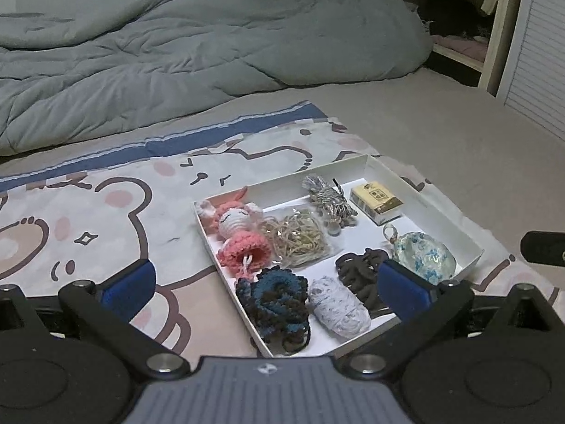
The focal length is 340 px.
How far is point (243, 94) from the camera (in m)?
0.876
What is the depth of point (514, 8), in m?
0.814
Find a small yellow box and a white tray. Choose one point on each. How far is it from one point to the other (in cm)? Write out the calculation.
Small yellow box: pixel (373, 198), depth ≈ 51.0 cm
White tray: pixel (281, 192), depth ≈ 52.8 cm
Gap in the image plane ≈ 14.2 cm
Depth gap = 52.8 - 51.0 = 1.8 cm
Total distance = √(gap in the image plane² + depth gap²) = √(14.2² + 1.8²) = 14.3 cm
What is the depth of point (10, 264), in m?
0.389
